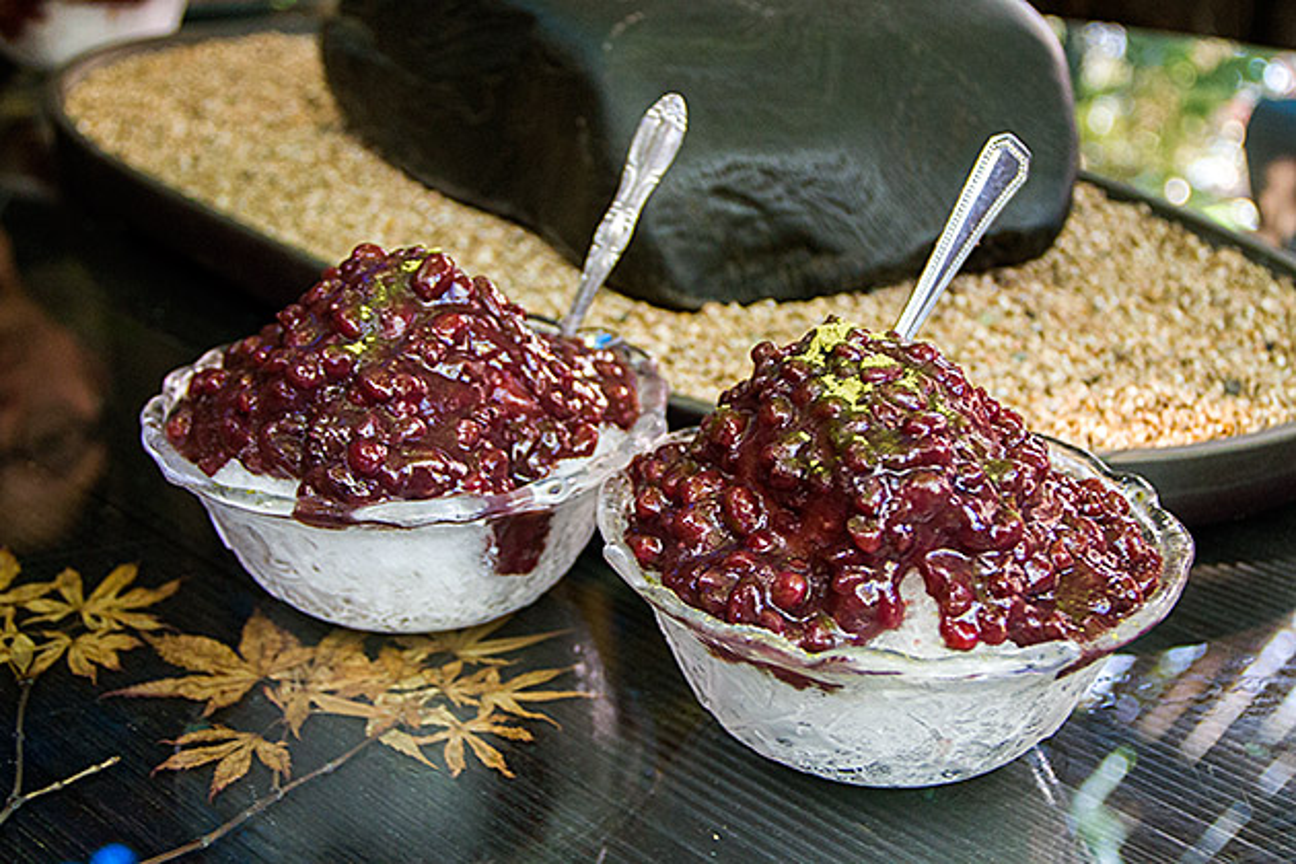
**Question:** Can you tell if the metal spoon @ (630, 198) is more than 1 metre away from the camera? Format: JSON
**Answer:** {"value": false}

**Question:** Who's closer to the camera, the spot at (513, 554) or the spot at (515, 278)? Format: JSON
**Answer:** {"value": "spot at (513, 554)"}

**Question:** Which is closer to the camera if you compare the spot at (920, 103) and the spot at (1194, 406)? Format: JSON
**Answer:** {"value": "spot at (1194, 406)"}

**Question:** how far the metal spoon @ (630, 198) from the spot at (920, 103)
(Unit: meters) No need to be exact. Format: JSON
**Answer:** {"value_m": 0.18}

